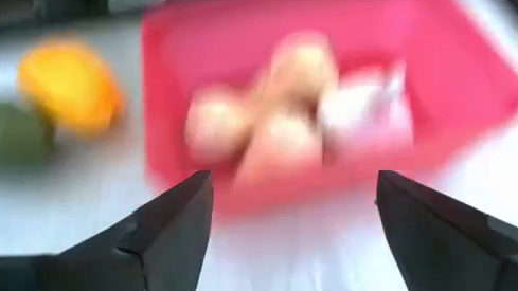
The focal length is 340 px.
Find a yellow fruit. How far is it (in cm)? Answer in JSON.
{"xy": [66, 79], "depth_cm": 20.4}
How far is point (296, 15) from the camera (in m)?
0.232
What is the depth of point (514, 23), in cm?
27.4
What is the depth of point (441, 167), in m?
0.210
